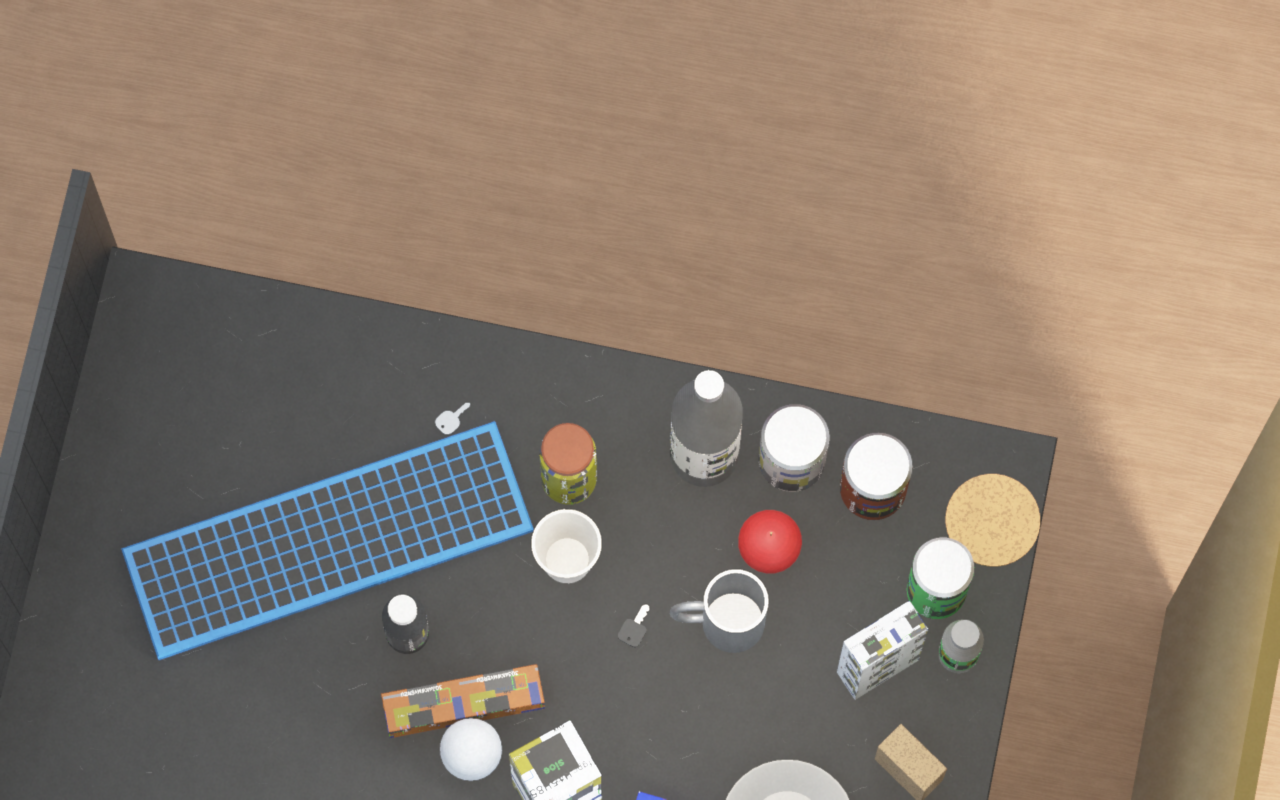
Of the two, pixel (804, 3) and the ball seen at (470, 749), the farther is pixel (804, 3).
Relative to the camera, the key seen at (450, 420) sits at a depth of 5.24 metres.
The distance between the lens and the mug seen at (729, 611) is 5.18 metres.
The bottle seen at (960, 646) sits 5.07 metres from the camera.
